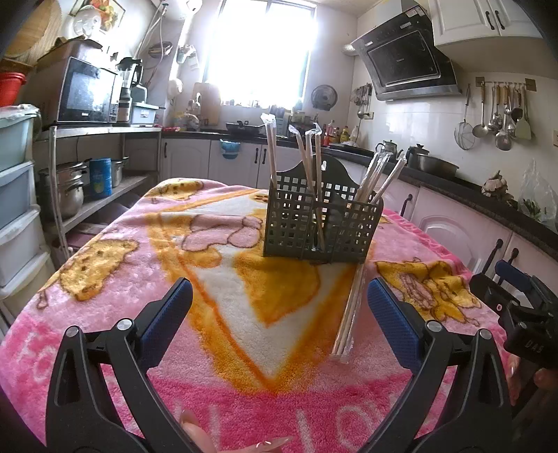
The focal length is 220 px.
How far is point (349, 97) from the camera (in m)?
2.056
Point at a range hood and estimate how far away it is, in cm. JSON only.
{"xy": [405, 66], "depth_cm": 99.9}
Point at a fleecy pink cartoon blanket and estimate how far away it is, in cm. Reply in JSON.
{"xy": [247, 360], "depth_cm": 15.9}
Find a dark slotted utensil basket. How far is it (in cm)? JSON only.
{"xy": [349, 224], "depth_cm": 31.8}
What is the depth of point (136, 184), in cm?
115.6
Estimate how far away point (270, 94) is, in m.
2.040
